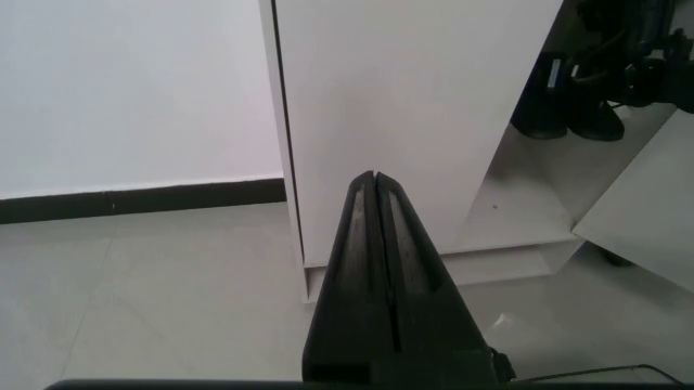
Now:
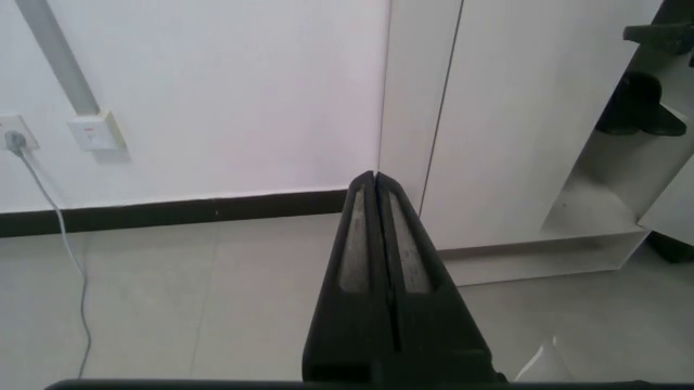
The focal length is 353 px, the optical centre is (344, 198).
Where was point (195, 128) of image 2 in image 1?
[58, 115]
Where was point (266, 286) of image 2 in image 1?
[156, 291]
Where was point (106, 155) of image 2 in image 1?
out of view
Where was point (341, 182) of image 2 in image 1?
[252, 173]
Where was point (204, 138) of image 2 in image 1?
[73, 126]
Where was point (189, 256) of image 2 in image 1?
[78, 255]
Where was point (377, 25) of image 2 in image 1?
out of view
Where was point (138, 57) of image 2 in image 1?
out of view
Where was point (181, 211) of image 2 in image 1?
[69, 205]
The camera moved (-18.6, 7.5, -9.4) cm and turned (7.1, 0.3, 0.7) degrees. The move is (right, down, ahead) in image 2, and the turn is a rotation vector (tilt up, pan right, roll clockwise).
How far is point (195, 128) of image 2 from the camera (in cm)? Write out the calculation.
Same point in image 1: (58, 115)
Lens distortion: small
Corrected for the turn = (58, 115) rotated by (-7.1, -0.3, -0.7) degrees = (60, 163)
Shift in x = 60 - 195 = -135 px
Pixels from centre = 60 - 344 = -284 px
Depth = (focal length * move right - pixels from centre * move ahead) / shift = (353 * (-18.6) - (-284) * (-9.4)) / (-135) = (-6565.8 - 2669.6) / (-135) = -9235.4 / (-135) = 68.4 cm
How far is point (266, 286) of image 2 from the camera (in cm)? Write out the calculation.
Same point in image 1: (156, 291)
Lens distortion: small
Corrected for the turn = (156, 291) rotated by (-7.1, -0.3, -0.7) degrees = (147, 342)
Shift in x = 147 - 266 = -119 px
Pixels from centre = 147 - 344 = -197 px
Depth = (focal length * move right - pixels from centre * move ahead) / shift = (353 * (-18.6) - (-197) * (-9.4)) / (-119) = (-6565.8 - 1851.8) / (-119) = -8417.6 / (-119) = 70.7 cm
